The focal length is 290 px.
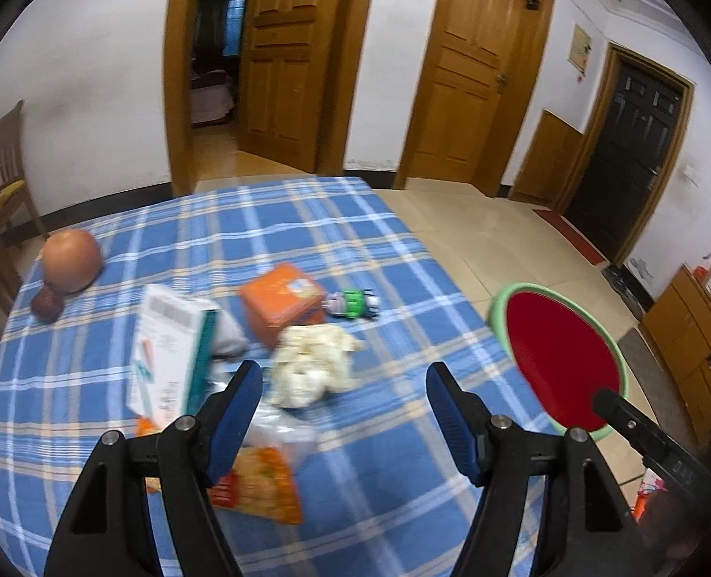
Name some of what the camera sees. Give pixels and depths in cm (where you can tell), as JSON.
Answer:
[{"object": "orange snack packet", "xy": [263, 485], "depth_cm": 12.2}, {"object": "clear plastic wrapper", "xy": [277, 430]}, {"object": "small dark red fruit", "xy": [47, 304]}, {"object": "crumpled yellowish paper wad", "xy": [312, 365], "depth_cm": 14.5}, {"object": "blue plaid table", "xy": [360, 244], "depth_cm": 31.8}, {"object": "orange-brown round fruit", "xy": [72, 267]}]

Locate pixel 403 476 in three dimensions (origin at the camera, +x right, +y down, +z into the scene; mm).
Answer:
(32, 123, 156)

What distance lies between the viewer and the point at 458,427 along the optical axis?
79 millimetres

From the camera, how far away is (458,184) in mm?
2111

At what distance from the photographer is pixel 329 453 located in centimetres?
16.2

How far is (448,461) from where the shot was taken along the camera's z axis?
16.6 centimetres

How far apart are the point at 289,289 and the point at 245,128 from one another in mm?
2225

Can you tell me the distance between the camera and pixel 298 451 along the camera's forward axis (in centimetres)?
13.7

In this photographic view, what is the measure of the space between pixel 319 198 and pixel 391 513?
1.204 feet

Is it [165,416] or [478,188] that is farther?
[478,188]

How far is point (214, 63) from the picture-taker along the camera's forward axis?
2.449 metres

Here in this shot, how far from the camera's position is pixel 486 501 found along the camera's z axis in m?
0.045

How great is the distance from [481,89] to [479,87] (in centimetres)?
2.7

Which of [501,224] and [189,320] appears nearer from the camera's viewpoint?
[189,320]

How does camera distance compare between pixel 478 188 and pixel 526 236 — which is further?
pixel 478 188

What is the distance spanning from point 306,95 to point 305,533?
6.188 feet

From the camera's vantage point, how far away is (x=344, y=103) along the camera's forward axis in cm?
127.0

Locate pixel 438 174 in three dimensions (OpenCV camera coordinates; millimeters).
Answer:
(651, -891, 2042)
